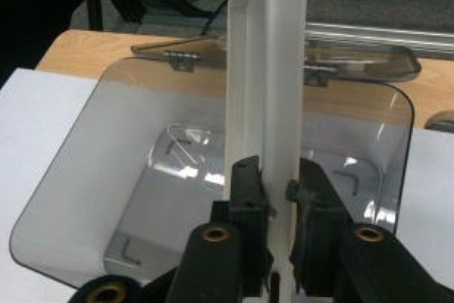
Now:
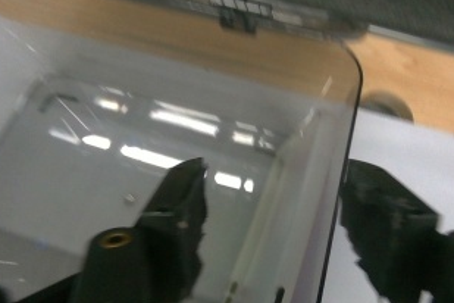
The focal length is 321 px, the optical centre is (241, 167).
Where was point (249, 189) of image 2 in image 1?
hidden
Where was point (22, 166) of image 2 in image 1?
[157, 195]
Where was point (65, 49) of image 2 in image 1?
[180, 105]
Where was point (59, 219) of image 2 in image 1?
[185, 233]
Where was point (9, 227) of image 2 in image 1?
[152, 239]
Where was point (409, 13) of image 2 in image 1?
out of view
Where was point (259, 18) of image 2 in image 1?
[329, 74]
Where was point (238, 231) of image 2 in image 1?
hidden
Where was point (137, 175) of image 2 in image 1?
hidden
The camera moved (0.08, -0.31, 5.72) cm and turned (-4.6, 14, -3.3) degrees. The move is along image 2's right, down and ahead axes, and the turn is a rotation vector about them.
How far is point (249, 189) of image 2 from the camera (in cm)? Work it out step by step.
Same point in image 1: hidden, so can't triangulate
Depth by eye ≈ 22.5 cm
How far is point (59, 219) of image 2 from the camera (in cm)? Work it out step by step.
Same point in image 1: (185, 233)
Lens distortion: small
Without the rotation = (185, 233) rotated by (4.6, -14, 3.3) degrees = (97, 205)
Disparity in x = 97 − 59 = 38 px
Pixels from centre = 97 − 241 = -144 px
Depth = (focal length × move right − pixels from centre × move ahead) / disparity = (321 × 0.08 − (-144) × 5.72) / 38 = (25.68 − (-823.68)) / 38 = 849.36 / 38 = 22.4 cm
